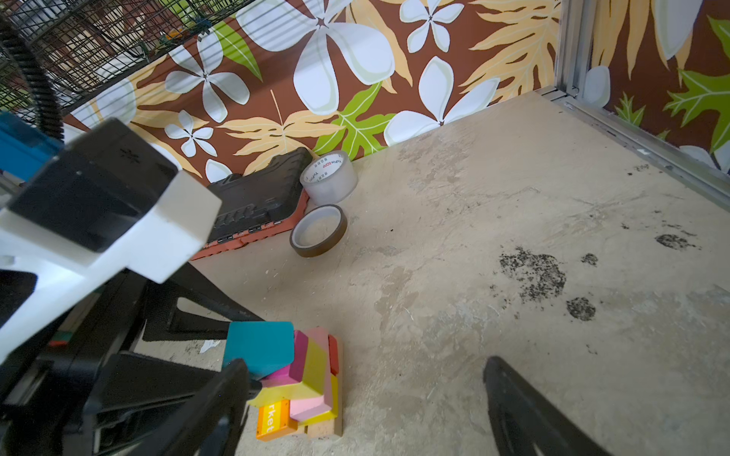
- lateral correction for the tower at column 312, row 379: left
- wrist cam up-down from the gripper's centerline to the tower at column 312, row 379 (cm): down 8.9
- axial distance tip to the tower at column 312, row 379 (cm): 5.8
